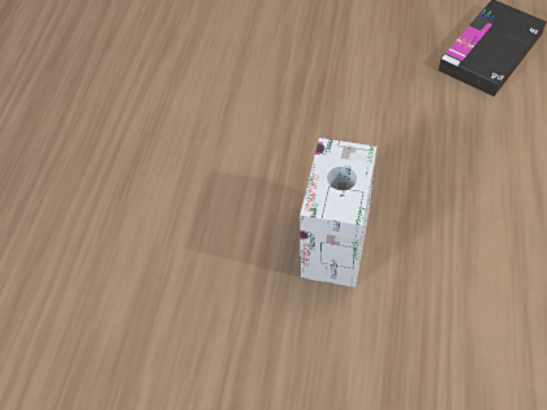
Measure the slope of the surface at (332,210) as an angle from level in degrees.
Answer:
0°
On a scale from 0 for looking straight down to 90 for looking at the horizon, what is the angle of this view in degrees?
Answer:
35°
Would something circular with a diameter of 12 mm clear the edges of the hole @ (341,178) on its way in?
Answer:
yep
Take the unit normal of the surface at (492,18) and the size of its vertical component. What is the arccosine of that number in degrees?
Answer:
0°
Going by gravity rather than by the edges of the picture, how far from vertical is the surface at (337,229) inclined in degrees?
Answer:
0°
